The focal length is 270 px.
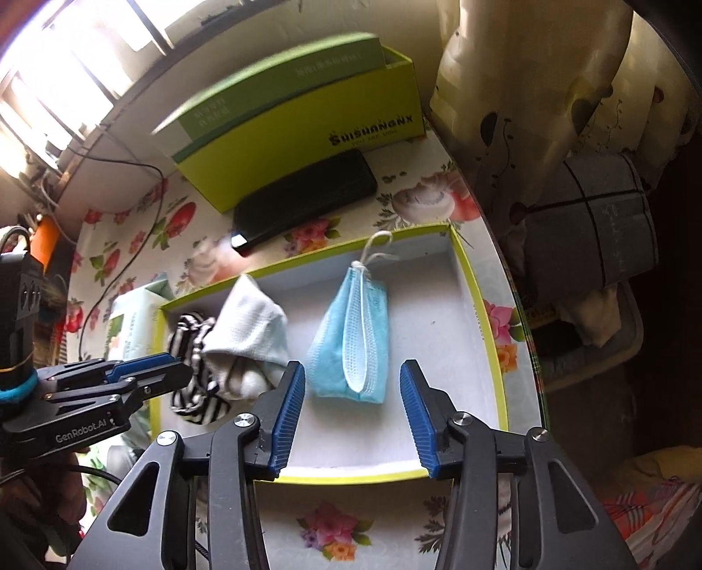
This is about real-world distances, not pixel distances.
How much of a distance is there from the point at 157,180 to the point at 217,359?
49.2 centimetres

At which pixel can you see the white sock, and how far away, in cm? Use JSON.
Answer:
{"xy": [252, 322], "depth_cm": 16.2}

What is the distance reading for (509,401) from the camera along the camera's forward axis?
14.3 centimetres

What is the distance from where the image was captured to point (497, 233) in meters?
0.331

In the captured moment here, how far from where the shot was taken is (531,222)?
0.344 m

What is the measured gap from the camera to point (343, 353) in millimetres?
155

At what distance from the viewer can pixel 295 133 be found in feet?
0.780

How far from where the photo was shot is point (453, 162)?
232 millimetres

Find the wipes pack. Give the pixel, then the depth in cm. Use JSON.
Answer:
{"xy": [130, 318], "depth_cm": 20.2}

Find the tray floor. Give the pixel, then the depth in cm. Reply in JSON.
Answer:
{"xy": [420, 322], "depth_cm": 18.3}

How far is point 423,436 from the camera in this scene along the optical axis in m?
0.078

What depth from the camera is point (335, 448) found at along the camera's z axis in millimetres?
166

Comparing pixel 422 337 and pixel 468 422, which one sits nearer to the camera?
pixel 468 422

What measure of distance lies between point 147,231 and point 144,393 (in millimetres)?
396

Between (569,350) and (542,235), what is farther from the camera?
(569,350)

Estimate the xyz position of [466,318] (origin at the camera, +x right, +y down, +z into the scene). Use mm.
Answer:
(79, 14, 172)

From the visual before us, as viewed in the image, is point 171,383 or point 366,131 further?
point 366,131

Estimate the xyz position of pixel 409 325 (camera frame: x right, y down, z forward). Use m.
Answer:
(0.041, 0.020, 0.185)

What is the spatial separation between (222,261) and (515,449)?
30.0cm

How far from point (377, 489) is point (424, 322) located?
4.86 inches
